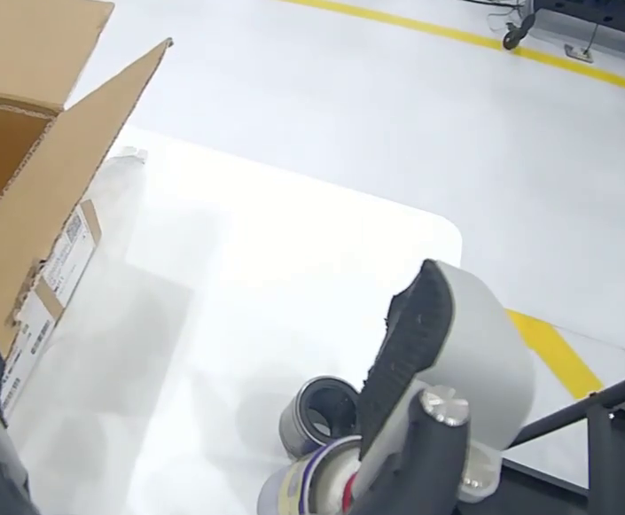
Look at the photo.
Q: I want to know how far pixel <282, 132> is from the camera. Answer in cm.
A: 168.0cm
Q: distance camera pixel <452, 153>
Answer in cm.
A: 184.0cm
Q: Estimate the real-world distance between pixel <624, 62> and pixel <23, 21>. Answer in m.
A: 3.239m
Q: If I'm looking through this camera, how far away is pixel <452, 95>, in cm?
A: 209.2cm
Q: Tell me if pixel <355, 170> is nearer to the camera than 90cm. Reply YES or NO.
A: NO
